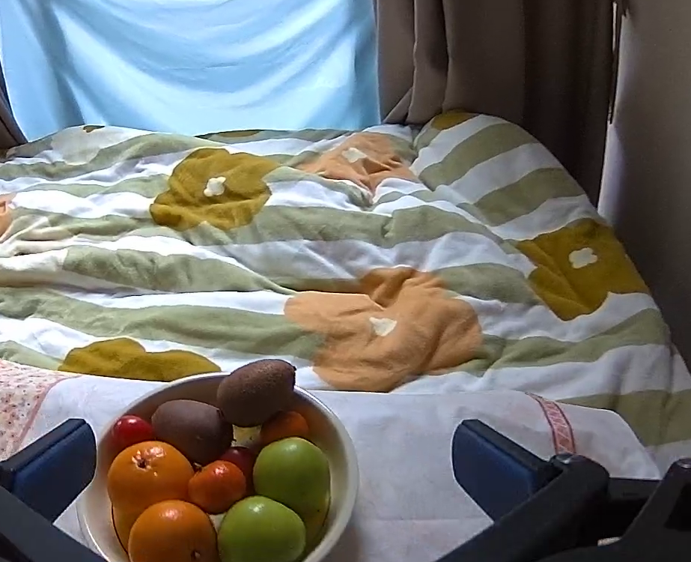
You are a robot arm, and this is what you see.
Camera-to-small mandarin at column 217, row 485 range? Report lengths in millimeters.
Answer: 335mm
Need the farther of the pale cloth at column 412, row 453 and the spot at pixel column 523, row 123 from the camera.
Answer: the spot at pixel column 523, row 123
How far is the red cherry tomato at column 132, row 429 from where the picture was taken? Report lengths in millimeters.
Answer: 385mm
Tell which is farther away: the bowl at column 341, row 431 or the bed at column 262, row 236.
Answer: the bed
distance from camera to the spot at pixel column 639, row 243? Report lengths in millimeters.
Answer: 1192mm
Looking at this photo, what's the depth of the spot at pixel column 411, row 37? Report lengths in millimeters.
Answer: 1204mm
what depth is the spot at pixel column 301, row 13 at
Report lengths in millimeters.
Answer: 1401mm
